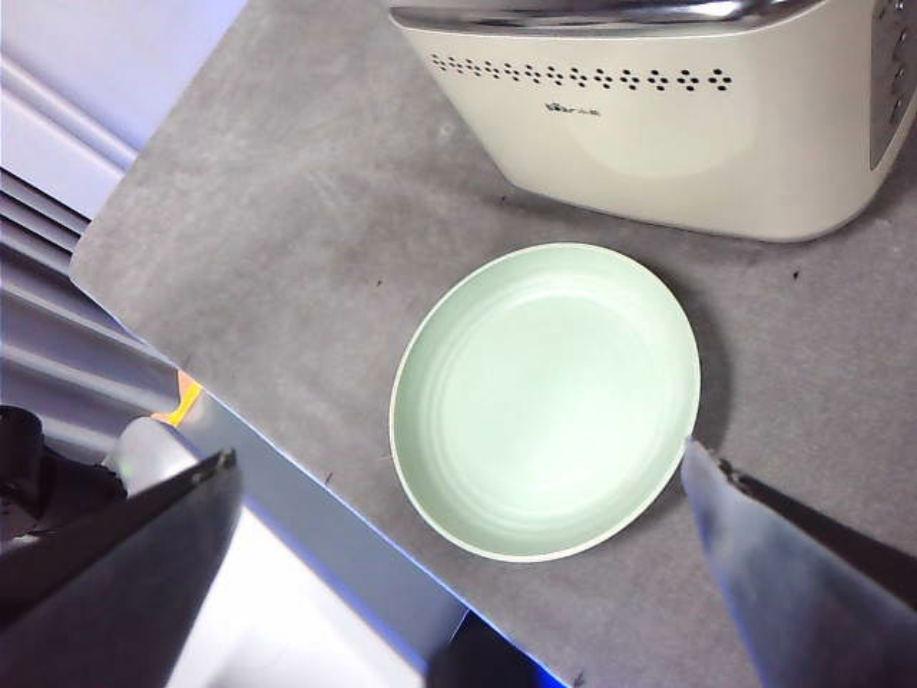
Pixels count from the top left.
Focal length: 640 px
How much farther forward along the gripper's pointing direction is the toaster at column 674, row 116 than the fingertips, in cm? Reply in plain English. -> Counting only the direction the gripper points, the toaster at column 674, row 116 is ahead of the jaw tips by 19.5 cm.
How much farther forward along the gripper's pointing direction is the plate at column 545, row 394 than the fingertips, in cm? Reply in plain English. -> Counting only the direction the gripper points, the plate at column 545, row 394 is ahead of the jaw tips by 24.4 cm.
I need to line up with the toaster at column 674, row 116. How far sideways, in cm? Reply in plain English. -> The sideways correction needed to align the end effector with the toaster at column 674, row 116 is 9.3 cm right.
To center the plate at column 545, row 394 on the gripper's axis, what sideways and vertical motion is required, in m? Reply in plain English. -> To line the gripper up with the plate at column 545, row 394 in its own frame, it should move 0.047 m right and 0.102 m down.
